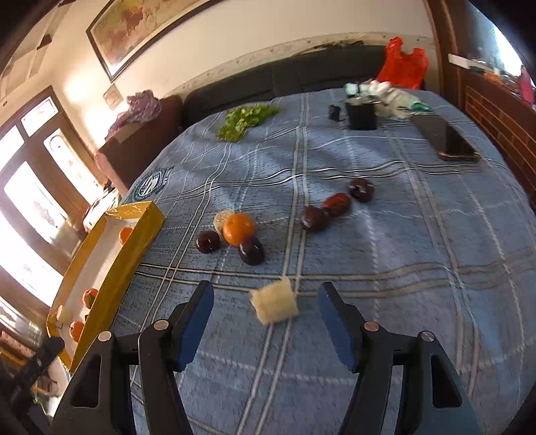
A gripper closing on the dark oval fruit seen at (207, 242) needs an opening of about 28 mm.
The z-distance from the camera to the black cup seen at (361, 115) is 278 mm.
